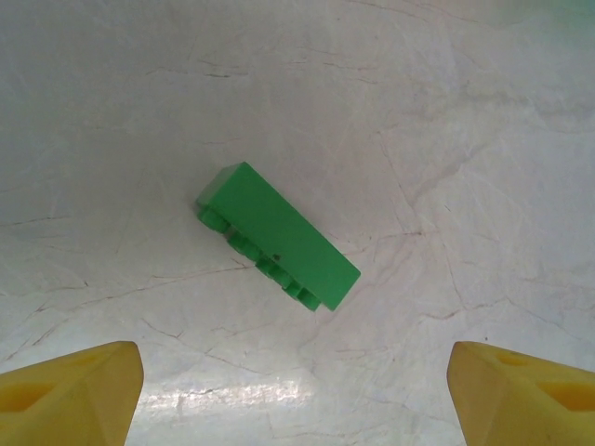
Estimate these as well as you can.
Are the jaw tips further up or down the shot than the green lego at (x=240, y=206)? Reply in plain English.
The jaw tips are further down in the shot.
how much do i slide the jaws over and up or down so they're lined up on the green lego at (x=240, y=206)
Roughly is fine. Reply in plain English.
Adjust 18 millimetres to the left and 24 millimetres up.
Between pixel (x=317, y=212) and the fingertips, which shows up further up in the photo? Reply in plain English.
Pixel (x=317, y=212) is further up in the photo.
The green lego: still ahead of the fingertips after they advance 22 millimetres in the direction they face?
Yep.
